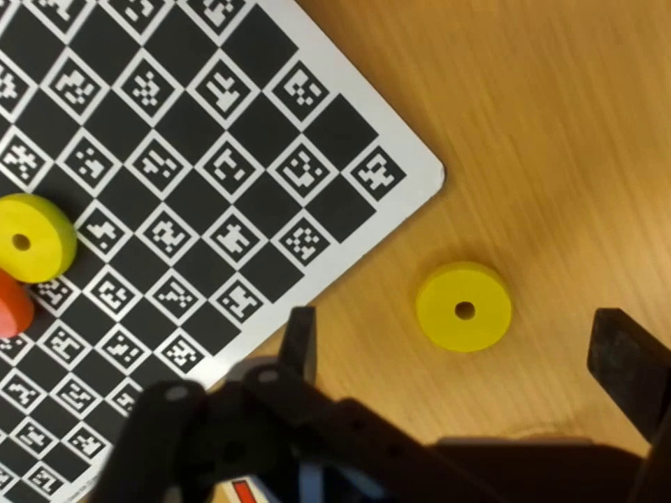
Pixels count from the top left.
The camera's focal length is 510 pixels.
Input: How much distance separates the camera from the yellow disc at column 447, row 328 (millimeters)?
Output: 198
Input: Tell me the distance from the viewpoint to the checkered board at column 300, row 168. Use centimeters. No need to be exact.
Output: 19
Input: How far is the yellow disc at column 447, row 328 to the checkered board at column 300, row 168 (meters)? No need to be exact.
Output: 0.08
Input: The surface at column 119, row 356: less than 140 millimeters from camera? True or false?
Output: False
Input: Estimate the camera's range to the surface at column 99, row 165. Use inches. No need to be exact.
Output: 8
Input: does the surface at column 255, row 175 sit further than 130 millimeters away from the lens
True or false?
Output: True
